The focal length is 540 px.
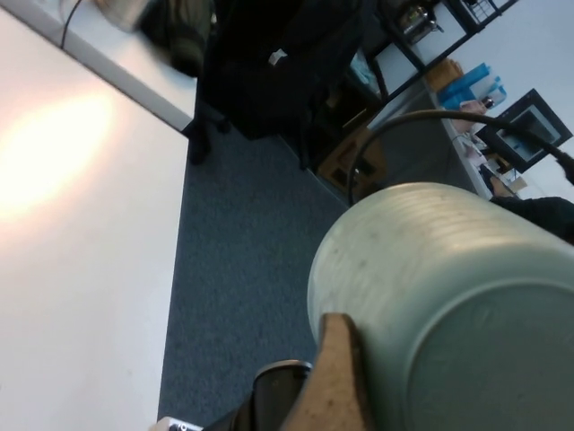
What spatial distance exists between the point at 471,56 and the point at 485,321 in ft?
12.04

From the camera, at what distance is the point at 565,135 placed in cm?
278.8

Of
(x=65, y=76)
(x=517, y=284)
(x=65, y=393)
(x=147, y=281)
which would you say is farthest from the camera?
(x=65, y=76)

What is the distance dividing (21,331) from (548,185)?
3.13 meters

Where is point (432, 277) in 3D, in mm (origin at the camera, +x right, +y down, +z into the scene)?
(27, 10, 98)

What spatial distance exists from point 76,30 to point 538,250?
87.7 cm

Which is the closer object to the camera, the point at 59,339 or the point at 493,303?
the point at 493,303

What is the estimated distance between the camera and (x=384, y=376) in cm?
9.8

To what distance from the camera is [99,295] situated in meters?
0.61

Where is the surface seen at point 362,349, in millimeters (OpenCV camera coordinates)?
(15, 25, 105)

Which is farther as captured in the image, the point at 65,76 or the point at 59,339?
the point at 65,76

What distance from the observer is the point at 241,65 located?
5.966ft

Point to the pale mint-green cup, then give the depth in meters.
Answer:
(430, 260), 0.101 meters

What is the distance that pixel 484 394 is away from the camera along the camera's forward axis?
9.5 centimetres

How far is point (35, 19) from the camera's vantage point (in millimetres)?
808

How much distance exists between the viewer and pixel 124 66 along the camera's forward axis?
87.8 cm

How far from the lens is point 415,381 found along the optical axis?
95 mm

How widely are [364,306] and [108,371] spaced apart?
0.51 m
